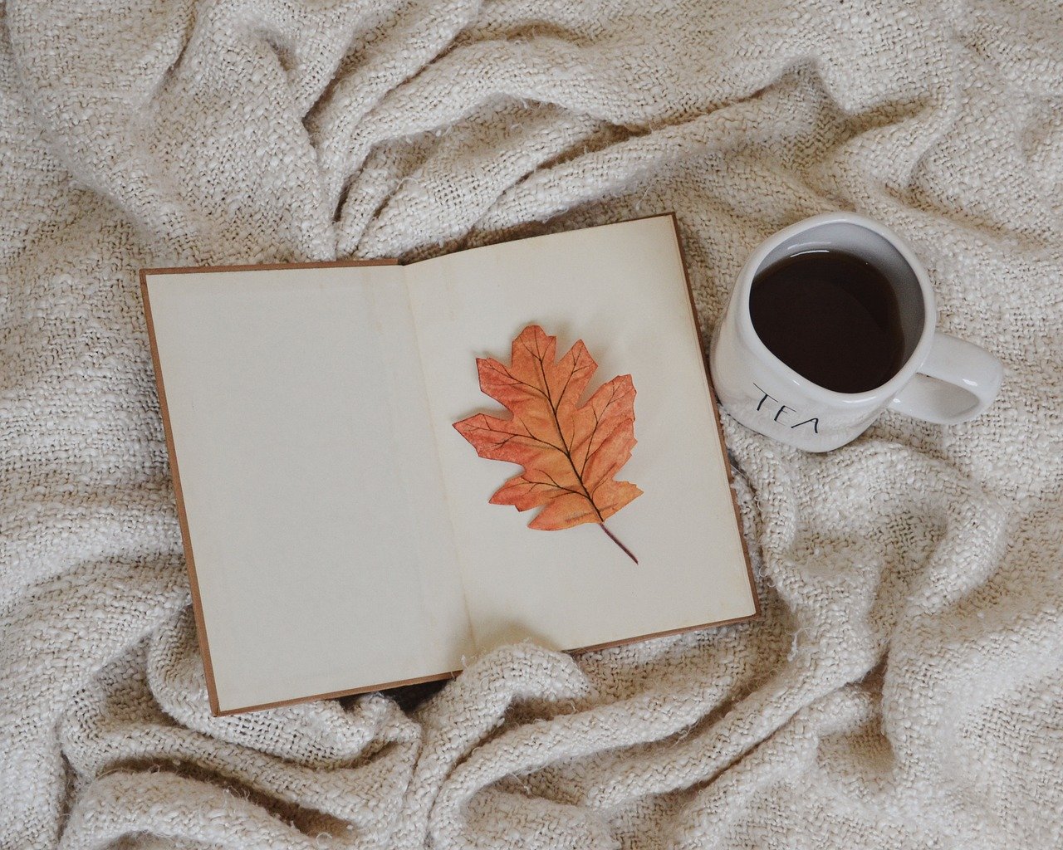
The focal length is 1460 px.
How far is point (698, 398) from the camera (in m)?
0.760
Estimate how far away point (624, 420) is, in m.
0.745
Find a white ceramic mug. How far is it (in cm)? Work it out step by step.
Location: (824, 410)
Endpoints: (711, 344), (998, 361)
Size in pixels = √((998 - 711)² + (361 - 344)²) = 288 px
Physical size ≈ 13.8 cm
Distance from the camera = focal length · physical size / size in pixels = 1460 · 13.8 / 288 = 70.0 cm
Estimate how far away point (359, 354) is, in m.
0.739
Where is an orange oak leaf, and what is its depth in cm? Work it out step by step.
Location: (556, 433)
Endpoints: (513, 340), (637, 561)
Size in pixels = √((637 - 513)² + (561 - 340)²) = 253 px
Physical size ≈ 12.9 cm
Distance from the camera = focal length · physical size / size in pixels = 1460 · 12.9 / 253 = 74.4 cm
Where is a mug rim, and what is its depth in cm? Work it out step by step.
Location: (800, 378)
Endpoints: (750, 257), (923, 359)
Size in pixels = √((923 - 750)² + (359 - 257)²) = 201 px
Physical size ≈ 9.5 cm
Distance from the camera = focal length · physical size / size in pixels = 1460 · 9.5 / 201 = 69.0 cm
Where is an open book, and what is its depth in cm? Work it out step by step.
Location: (397, 479)
Endpoints: (175, 479), (720, 441)
Size in pixels = √((720 - 175)² + (479 - 441)²) = 546 px
Physical size ≈ 27.6 cm
Distance from the camera = focal length · physical size / size in pixels = 1460 · 27.6 / 546 = 73.8 cm
